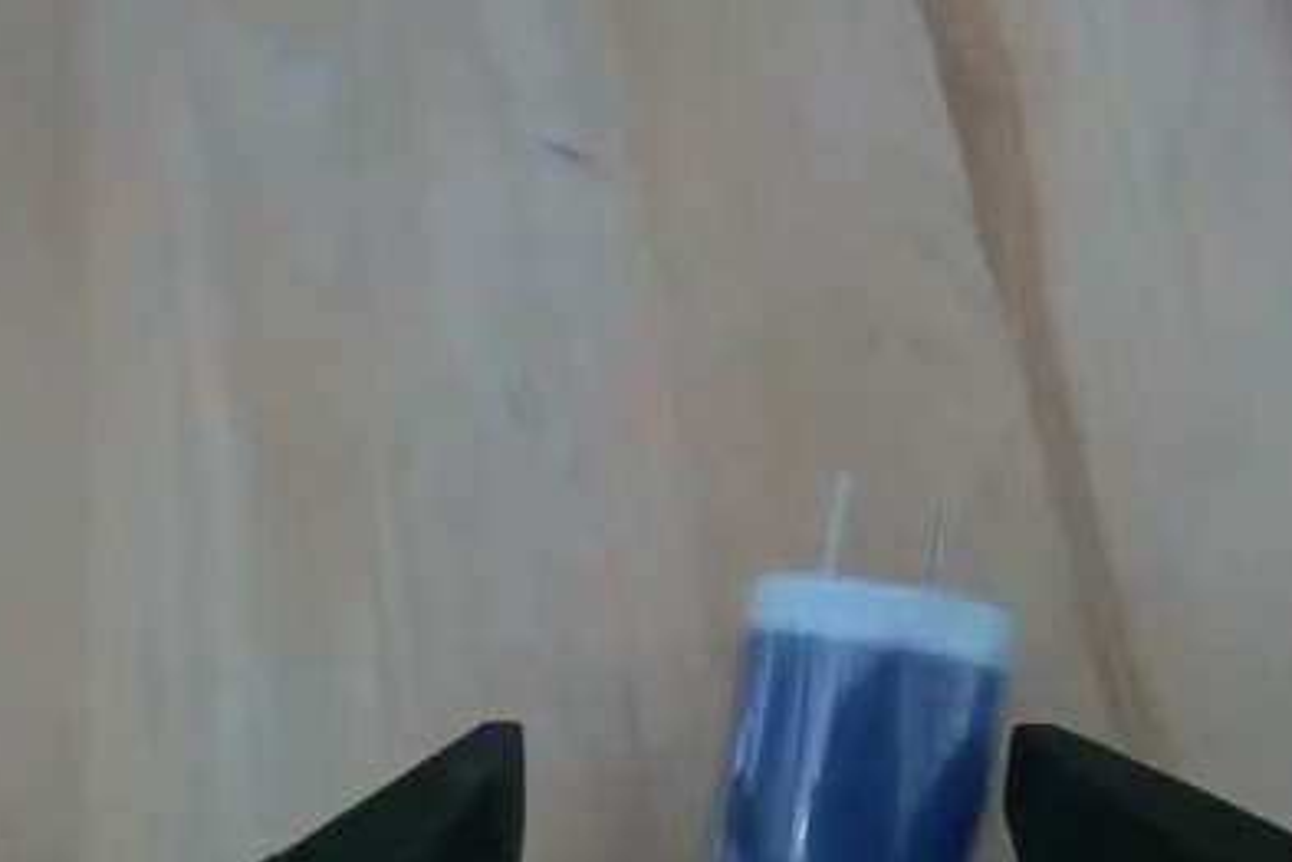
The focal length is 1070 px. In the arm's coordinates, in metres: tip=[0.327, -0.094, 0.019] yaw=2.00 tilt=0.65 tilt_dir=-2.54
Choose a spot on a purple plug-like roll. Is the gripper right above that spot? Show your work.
Purple plug-like roll: pixel (856, 755)
Going straight down, the gripper lands at: (764, 759)
Gap right in the picture ≈ 0.010 m
Gap up in the picture ≈ 0.000 m
Picture right, in the arm's axes = (cos(yaw), sin(yaw)) = (cos(2.00), sin(2.00)) = (-0.416, 0.909)
Picture up, in the arm's axes = (-sin(yaw), cos(yaw)) = (-0.909, -0.416)
Move = gap right × picture right + gap up × picture up = 0.010 × (-0.416, 0.909) + 0.000 × (-0.909, -0.416) = (-0.004, 0.009) m
Goal = tip + move = (0.327, -0.094) + (-0.004, 0.009) = (0.323, -0.085) m
Distance to move = √((-0.004)² + 0.009²) = 0.010 m
Lined up (within 0.02 m)? 0.010 < 0.02, so yes
